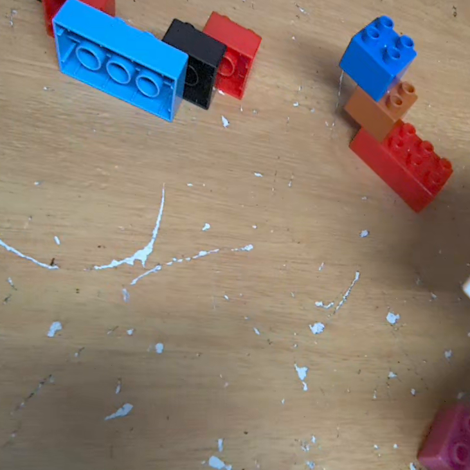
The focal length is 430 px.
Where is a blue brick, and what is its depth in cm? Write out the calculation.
Position in the image: (112, 56)
Edges: (103, 91), (132, 27)
Size in pixels = √((132 − 103)² + (91 − 27)²) = 70 px
True size ≈ 3.8 cm
Distance from the camera = focal length × true size / size in pixels = 430 × 3.8 / 70 = 23.3 cm
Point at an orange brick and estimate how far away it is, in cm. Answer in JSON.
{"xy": [378, 114], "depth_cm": 26.4}
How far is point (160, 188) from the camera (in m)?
0.236
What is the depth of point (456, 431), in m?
0.223
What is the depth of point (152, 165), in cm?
23.9
